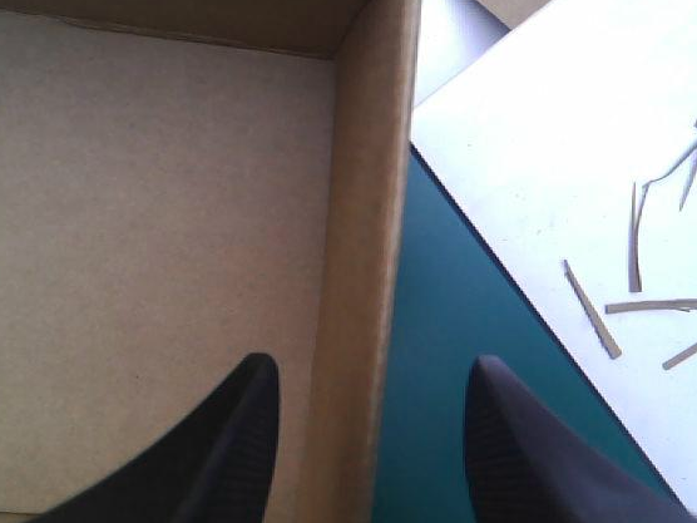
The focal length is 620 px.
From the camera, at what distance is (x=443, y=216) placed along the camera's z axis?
0.237 m

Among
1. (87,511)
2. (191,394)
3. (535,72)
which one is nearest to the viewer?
(87,511)

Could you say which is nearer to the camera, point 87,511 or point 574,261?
point 87,511

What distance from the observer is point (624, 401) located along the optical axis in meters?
0.316

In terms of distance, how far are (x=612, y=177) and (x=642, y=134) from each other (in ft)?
0.086

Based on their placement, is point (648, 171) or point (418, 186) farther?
point (648, 171)

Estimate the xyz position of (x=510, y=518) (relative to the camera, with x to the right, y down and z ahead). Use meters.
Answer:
(0.024, 0.037, 0.092)

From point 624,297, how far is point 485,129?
0.366 ft

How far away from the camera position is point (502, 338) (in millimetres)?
245

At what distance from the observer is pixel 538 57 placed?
11.84 inches

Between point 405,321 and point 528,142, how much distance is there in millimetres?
123

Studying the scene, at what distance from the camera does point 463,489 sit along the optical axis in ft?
0.822

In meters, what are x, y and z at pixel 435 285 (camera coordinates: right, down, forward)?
(0.034, 0.009, 0.241)

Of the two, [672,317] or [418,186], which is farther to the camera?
[672,317]

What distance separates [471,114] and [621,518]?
0.831 ft

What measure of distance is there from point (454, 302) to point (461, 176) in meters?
0.084

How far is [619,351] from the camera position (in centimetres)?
31.5

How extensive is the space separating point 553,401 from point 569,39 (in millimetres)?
176

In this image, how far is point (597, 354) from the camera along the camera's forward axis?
314 millimetres

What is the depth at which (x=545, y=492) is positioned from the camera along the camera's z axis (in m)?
0.076

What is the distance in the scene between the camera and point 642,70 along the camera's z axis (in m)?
0.305

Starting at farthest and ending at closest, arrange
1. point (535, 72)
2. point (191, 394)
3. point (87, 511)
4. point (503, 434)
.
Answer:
point (535, 72) → point (191, 394) → point (503, 434) → point (87, 511)

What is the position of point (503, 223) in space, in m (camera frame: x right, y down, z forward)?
(0.077, -0.019, 0.306)
